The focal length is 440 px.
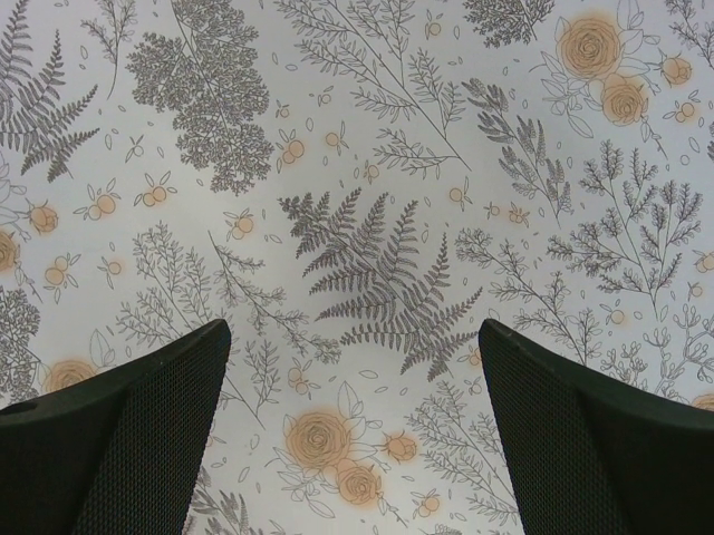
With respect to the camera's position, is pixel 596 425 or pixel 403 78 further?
pixel 403 78

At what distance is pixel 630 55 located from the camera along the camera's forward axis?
10.99 inches

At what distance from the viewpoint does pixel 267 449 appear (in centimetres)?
29.8

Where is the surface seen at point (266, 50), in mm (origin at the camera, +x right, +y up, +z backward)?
(-59, 144, -283)

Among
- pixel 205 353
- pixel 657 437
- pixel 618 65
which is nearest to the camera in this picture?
pixel 657 437

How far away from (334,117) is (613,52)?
0.605 ft

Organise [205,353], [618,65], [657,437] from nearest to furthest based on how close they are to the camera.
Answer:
1. [657,437]
2. [205,353]
3. [618,65]

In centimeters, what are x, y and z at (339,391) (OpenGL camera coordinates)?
(-1.2, -8.0, -29.5)

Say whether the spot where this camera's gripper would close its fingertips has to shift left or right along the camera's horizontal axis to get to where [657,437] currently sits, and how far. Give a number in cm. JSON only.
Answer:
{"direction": "right", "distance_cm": 4.3}

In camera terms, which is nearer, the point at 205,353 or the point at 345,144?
the point at 205,353

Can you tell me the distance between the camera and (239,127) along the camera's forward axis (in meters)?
0.286

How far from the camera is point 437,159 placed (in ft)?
0.935

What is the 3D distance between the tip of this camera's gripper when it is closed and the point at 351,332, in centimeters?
14.5

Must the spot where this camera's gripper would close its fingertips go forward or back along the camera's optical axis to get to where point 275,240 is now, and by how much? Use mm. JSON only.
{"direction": "forward", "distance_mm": 140}

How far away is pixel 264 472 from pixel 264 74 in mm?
267

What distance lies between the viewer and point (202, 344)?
122 millimetres

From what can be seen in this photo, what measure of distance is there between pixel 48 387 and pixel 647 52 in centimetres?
45.6

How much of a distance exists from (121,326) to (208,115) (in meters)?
0.153

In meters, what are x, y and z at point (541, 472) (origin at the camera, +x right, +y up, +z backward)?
(0.042, -0.045, -0.099)

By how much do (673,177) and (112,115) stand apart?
14.60 inches

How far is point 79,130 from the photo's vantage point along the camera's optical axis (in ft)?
0.943

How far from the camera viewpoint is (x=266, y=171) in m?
0.287

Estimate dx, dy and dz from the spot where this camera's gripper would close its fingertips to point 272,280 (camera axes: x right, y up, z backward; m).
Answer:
(-0.055, 0.014, -0.142)

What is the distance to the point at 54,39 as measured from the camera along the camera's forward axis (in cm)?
28.4

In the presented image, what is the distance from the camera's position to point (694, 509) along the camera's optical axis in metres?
0.057

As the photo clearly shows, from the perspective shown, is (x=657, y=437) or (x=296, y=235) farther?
(x=296, y=235)

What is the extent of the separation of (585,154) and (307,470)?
0.921ft
